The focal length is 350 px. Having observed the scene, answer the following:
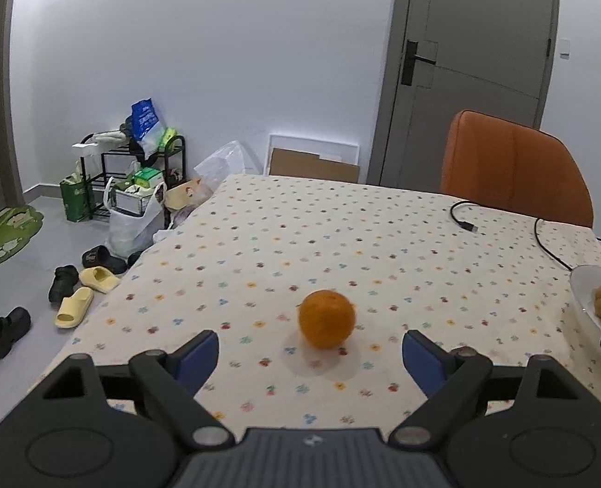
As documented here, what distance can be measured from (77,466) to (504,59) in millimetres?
1930

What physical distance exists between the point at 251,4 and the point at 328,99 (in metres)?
0.642

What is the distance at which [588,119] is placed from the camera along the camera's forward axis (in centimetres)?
102.2

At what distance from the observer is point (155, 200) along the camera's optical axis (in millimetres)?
1518

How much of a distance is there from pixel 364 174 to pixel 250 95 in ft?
2.344

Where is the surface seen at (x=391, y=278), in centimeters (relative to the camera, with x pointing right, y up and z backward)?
(8.9, -3.4, -33.0)

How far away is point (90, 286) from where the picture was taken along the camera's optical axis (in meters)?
1.315

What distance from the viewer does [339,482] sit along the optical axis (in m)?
0.046

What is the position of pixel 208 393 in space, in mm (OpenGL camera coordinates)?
(-59, -94, -198)

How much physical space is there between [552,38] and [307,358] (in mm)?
1984

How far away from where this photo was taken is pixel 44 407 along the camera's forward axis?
56mm

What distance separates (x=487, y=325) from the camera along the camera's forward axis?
27.5 centimetres

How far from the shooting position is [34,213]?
5.975 feet

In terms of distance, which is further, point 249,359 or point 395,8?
point 395,8

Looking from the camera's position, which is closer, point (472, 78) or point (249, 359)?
point (249, 359)

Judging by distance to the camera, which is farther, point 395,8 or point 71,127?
point 71,127

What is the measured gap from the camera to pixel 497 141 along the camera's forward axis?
2.069 ft

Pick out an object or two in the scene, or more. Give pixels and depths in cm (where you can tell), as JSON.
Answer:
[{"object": "orange chair", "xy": [515, 172], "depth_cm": 66.5}, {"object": "plate", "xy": [594, 310]}, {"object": "cluttered rack", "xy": [131, 176], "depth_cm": 156.7}, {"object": "spotted tablecloth", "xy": [362, 250], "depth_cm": 37.0}, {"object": "black cable", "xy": [538, 240]}]
